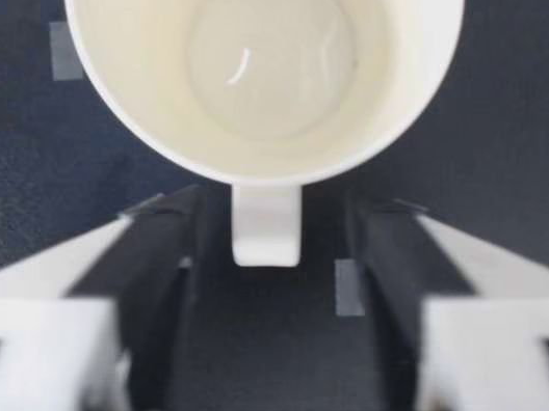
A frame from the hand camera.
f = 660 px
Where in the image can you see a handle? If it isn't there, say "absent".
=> (265, 225)
